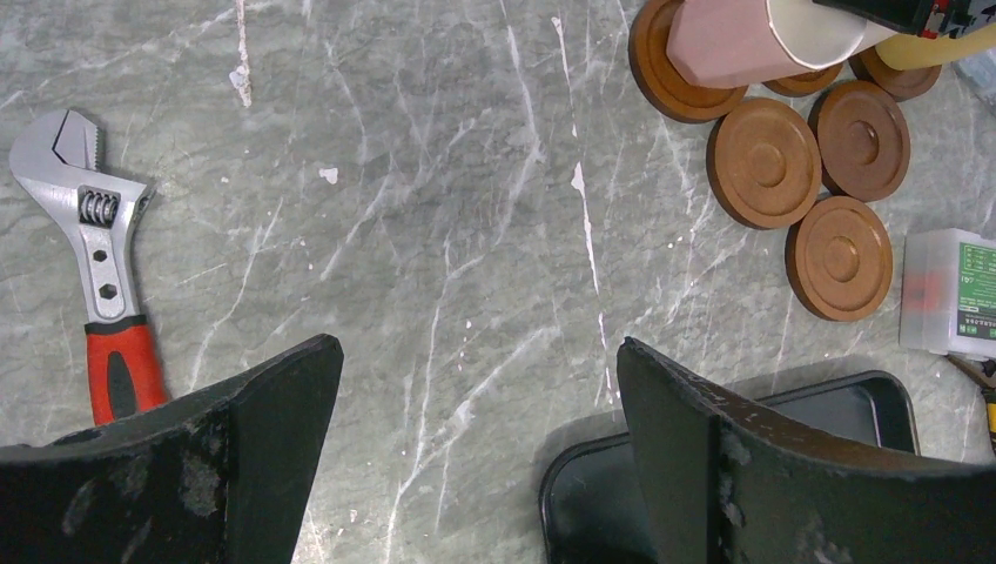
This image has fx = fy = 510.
What's the sideways correction so the jaws line up with the adjustable wrench at (94, 202)? Roughly is fine. -> 224 millimetres left
How far forward of the tool tip is the adjustable wrench at (94, 202), along the tool axis? Roughly is fine. -> about 134 millimetres
